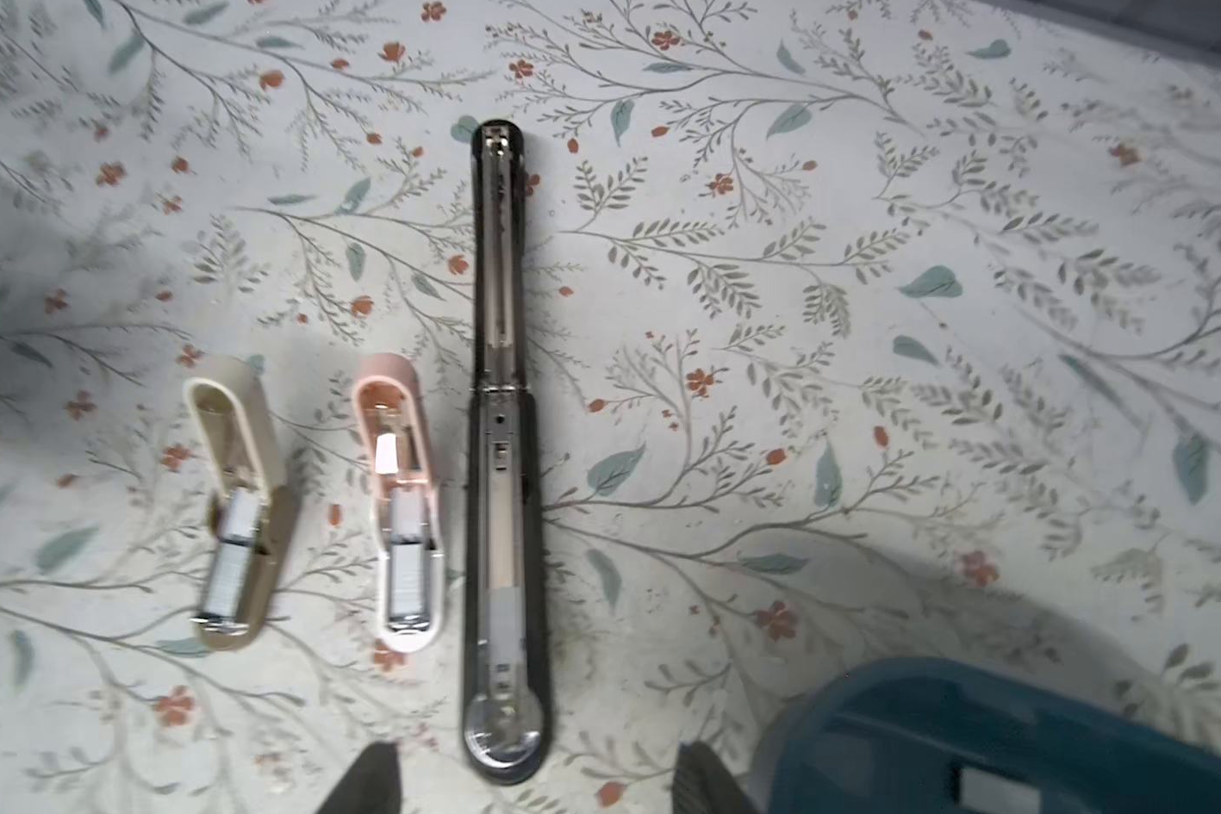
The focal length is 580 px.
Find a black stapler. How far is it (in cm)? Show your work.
Location: (501, 477)
Endpoints: (506, 121), (506, 785)
Apparent size = 785 - 121 = 664 px
Actual size ≈ 28.5 cm
Depth = focal length × actual size / apparent size = 580 × 28.5 / 664 = 24.9 cm
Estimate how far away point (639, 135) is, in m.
0.330
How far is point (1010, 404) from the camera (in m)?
0.272
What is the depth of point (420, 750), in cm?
23.0
